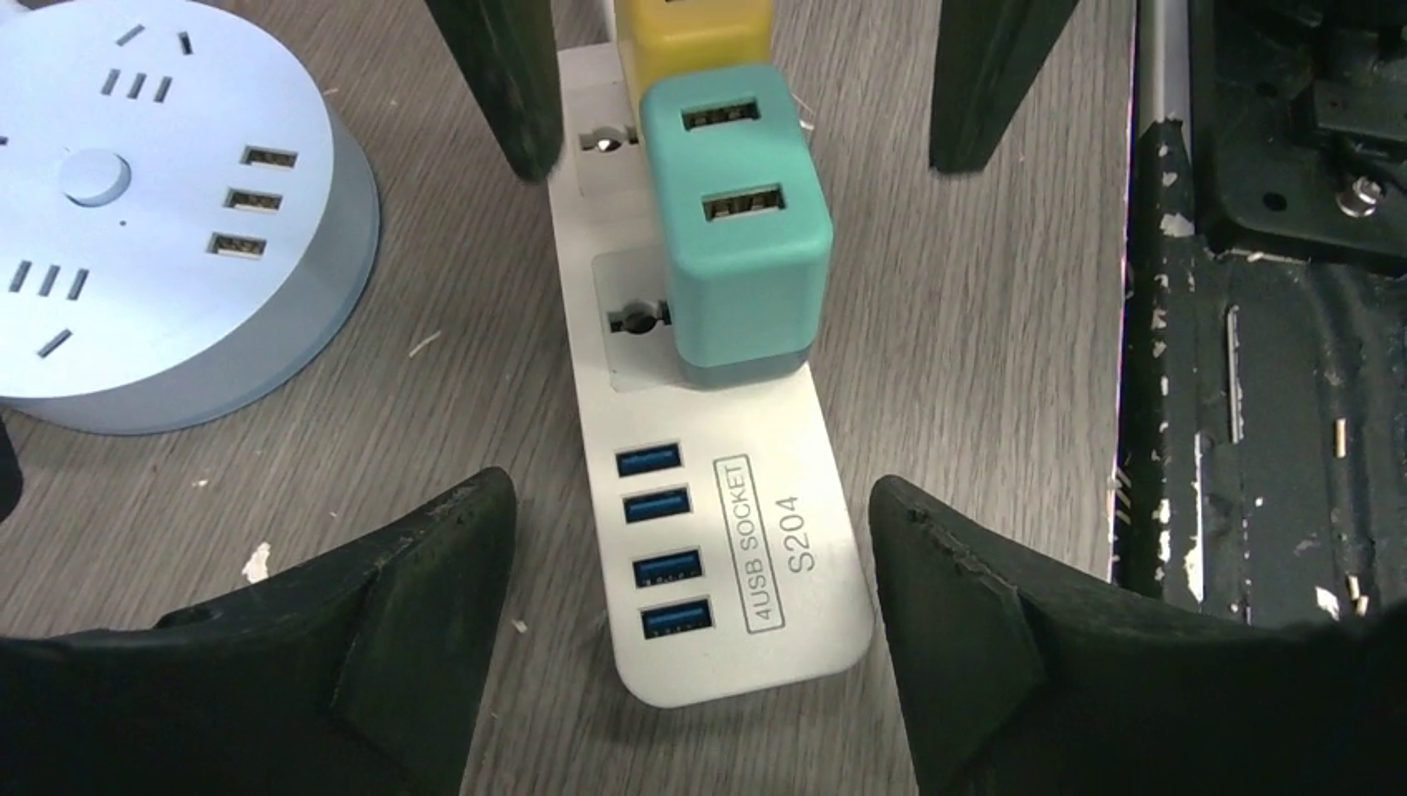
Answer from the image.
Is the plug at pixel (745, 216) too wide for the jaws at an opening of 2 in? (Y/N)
N

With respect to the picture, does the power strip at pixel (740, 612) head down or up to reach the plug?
up

